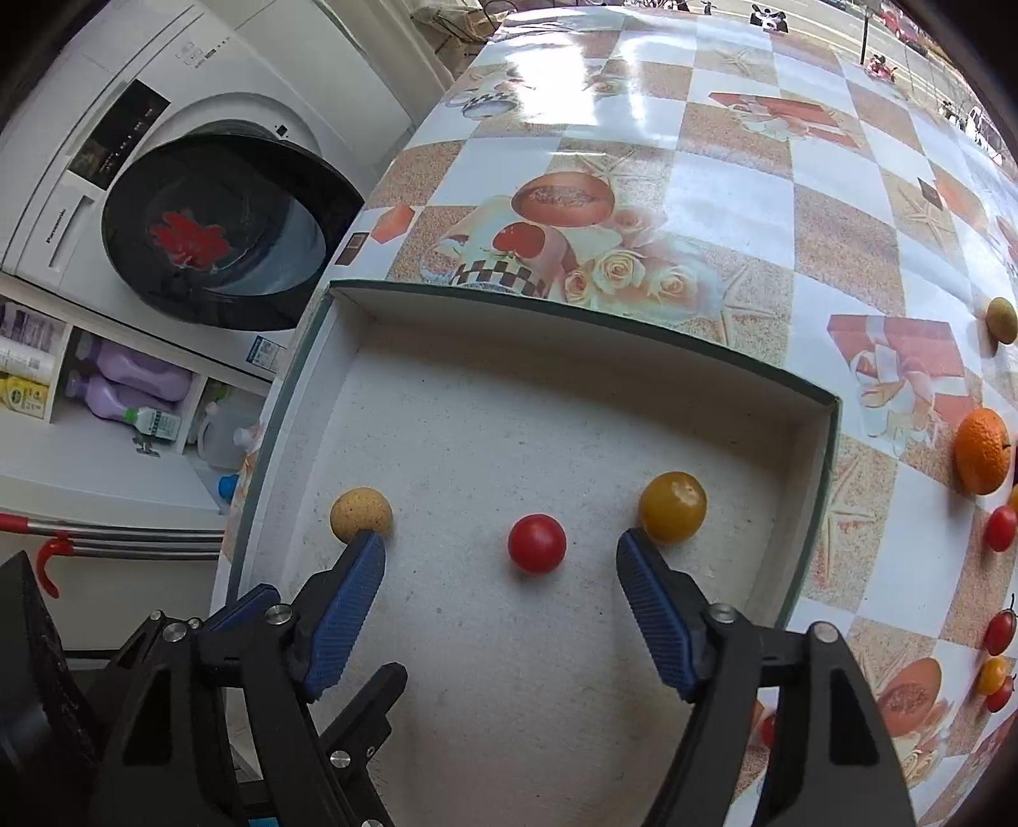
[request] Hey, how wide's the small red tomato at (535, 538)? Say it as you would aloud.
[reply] twenty millimetres
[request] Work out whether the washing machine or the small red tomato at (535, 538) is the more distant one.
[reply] the washing machine
